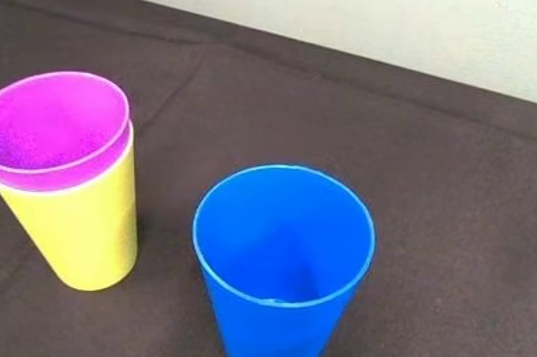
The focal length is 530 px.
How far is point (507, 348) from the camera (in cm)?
24.1
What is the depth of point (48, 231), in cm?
22.3
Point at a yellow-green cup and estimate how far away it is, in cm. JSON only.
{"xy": [81, 226], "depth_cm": 22.2}
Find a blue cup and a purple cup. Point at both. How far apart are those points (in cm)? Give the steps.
Blue cup: at (283, 235), depth ≈ 23.1 cm
Purple cup: at (52, 129), depth ≈ 24.8 cm
Difference in the image plane ≈ 11.6 cm
Depth difference = 24.8 - 23.1 = 1.7 cm
Distance = √(difference in the image plane² + depth difference²) = √(11.6² + 1.7²) = 11.7 cm
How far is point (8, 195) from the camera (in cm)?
20.8
